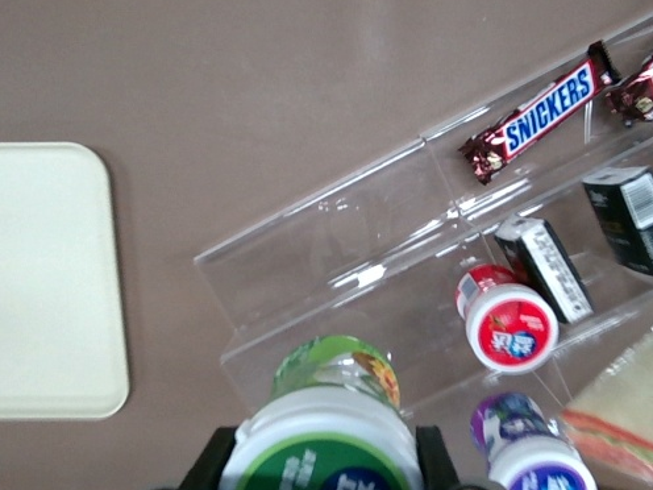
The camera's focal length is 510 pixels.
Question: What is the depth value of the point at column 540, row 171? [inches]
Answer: 17.9 inches

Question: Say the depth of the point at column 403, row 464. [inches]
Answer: 4.7 inches

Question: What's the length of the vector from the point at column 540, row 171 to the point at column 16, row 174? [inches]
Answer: 19.0 inches

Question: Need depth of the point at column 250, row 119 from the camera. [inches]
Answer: 18.6 inches

